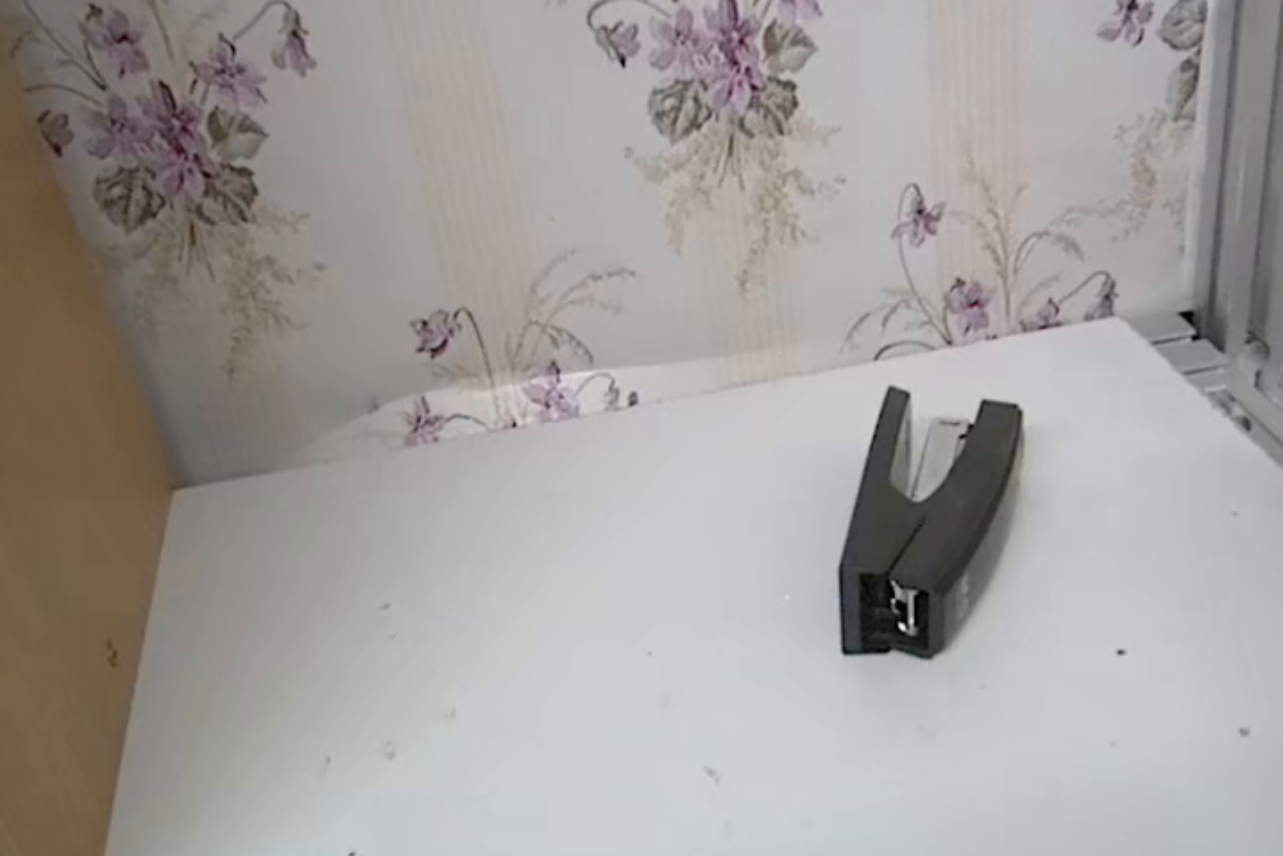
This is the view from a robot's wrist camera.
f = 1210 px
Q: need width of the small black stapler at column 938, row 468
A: approx. 42 mm
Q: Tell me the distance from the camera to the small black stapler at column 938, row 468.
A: approx. 389 mm
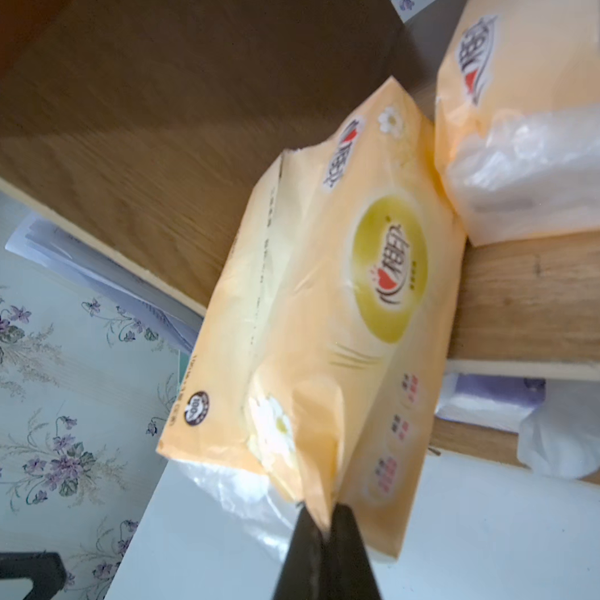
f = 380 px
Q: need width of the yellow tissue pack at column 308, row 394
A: approx. 85 mm
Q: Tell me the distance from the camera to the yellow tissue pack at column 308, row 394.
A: approx. 90 mm
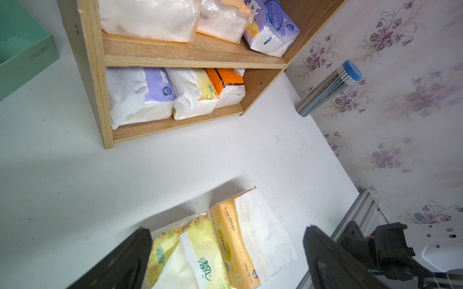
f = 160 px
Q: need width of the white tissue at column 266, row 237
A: approx. 74 mm
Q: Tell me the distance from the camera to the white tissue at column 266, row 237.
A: approx. 272 mm
